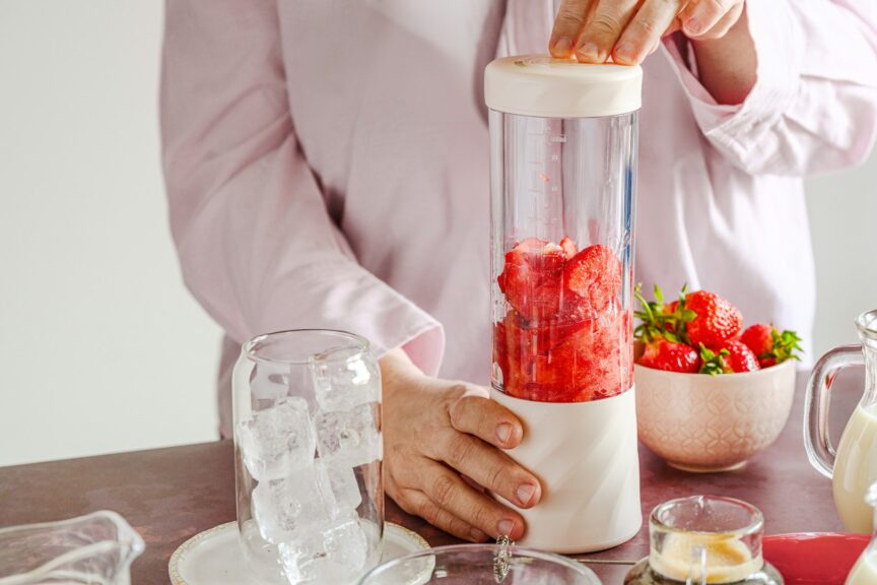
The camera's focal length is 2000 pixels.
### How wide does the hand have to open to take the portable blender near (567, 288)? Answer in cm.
Approximately 7.4 cm.

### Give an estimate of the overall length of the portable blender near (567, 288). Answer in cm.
Approximately 26.5 cm.

